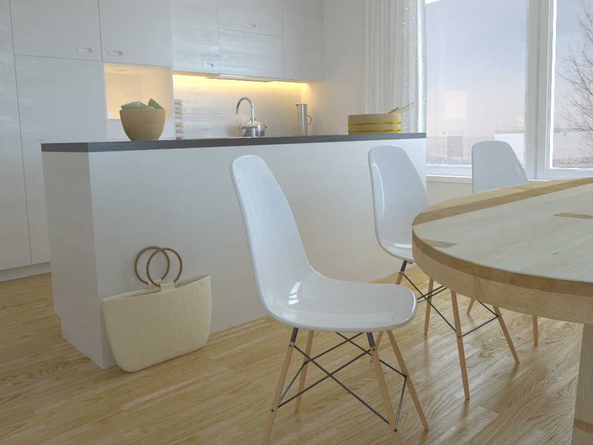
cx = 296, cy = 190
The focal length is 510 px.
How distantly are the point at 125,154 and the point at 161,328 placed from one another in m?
0.75

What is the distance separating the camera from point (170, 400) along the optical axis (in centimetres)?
189

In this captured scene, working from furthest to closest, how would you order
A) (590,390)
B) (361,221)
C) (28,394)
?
(361,221), (28,394), (590,390)

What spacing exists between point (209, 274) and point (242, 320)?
34 centimetres

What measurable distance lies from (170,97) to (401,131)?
2.16m

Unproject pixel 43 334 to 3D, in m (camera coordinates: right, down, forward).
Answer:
(-1.27, 0.72, 2.57)

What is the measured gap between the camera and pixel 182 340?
2240mm

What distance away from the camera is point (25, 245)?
141 inches

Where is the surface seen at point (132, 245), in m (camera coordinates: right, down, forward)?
(-0.71, 0.24, 2.21)

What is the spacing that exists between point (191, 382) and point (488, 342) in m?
1.32

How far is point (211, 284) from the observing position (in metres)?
2.50

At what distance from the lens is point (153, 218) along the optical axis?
2.27 meters

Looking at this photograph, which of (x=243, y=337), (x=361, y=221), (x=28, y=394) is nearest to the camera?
(x=28, y=394)

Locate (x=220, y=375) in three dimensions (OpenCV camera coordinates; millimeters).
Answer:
(-305, 749, 2069)

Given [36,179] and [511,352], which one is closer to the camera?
[511,352]

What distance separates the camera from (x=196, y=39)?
4623 mm

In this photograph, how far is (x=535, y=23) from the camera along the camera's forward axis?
4084mm

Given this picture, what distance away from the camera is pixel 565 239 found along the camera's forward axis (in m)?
1.06

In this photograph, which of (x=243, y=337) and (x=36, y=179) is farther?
(x=36, y=179)

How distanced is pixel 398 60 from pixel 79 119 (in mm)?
2896

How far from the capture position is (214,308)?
2.52 meters

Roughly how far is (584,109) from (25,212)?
4168 millimetres

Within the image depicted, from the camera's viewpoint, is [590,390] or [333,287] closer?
[590,390]
